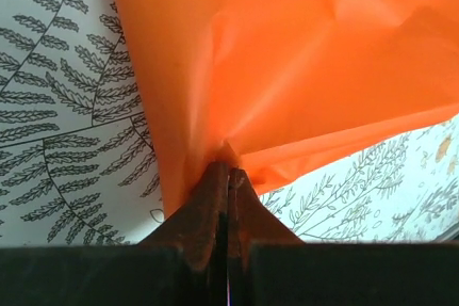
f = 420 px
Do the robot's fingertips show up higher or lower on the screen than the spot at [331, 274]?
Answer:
The robot's fingertips are higher in the image.
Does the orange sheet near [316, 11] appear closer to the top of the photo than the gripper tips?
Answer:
Yes.
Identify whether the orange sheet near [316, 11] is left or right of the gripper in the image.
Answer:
In this image, the orange sheet near [316, 11] sits on the gripper's right.
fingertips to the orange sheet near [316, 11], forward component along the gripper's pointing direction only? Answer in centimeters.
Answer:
In the pointing direction, the distance still to close between the jaws and the orange sheet near [316, 11] is 5.6cm.
